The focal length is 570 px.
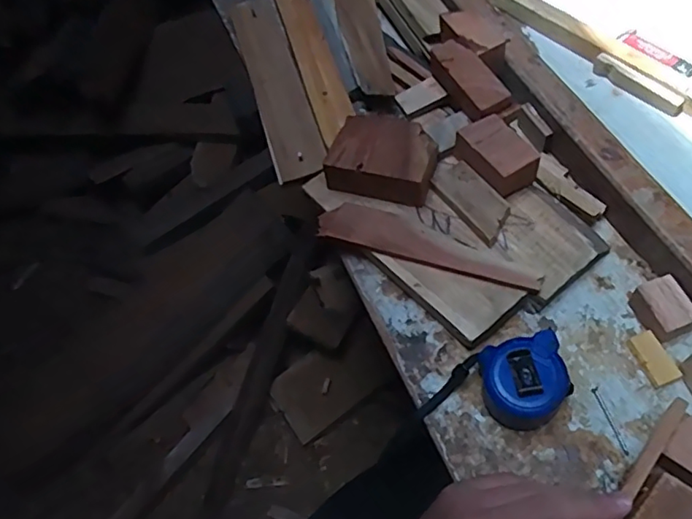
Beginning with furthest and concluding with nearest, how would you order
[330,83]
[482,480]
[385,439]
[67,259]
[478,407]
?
[67,259] → [385,439] → [330,83] → [478,407] → [482,480]

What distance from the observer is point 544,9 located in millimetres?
620

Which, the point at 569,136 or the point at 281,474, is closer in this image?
the point at 569,136

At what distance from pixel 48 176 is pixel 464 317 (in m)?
1.379

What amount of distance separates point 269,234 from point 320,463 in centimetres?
48.4

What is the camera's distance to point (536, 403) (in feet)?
1.271

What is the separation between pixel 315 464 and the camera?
3.798 feet

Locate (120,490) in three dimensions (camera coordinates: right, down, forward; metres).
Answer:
(-0.422, 0.444, 1.182)

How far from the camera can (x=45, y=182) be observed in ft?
5.014

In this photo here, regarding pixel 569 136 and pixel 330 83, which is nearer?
pixel 569 136

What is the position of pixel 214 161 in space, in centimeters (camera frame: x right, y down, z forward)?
(-29.2, -22.6, 137.7)

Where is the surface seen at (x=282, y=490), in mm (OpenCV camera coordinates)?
(-116, 450, 1157)

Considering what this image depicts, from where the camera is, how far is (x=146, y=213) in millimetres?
1434

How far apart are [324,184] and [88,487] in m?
0.956

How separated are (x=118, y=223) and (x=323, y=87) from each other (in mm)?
1029

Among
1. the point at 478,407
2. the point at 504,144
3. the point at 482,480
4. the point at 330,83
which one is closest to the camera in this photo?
the point at 482,480

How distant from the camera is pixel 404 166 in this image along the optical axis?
489mm

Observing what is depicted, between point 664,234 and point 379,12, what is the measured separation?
421 millimetres

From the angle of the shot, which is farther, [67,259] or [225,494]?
[67,259]

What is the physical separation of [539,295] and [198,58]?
129.5 centimetres

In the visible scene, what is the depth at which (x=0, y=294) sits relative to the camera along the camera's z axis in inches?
58.92

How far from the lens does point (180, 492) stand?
1170 mm

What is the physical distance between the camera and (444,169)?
0.517 meters
